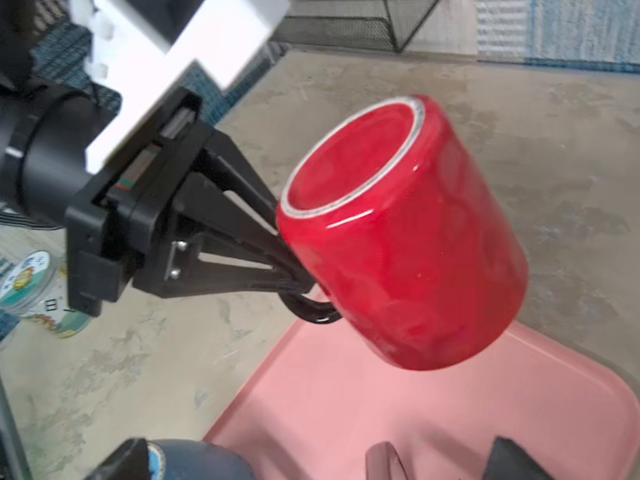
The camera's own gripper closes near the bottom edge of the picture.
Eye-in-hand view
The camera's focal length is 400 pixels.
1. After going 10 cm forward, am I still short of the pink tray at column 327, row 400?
Yes.
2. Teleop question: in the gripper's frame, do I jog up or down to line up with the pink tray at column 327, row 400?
down
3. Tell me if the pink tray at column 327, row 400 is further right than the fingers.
Yes.
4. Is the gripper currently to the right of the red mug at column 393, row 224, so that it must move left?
No.
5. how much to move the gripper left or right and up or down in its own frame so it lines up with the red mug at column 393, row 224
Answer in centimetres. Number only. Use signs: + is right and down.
2.7, -3.1
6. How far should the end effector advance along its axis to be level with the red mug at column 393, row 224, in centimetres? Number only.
6.1
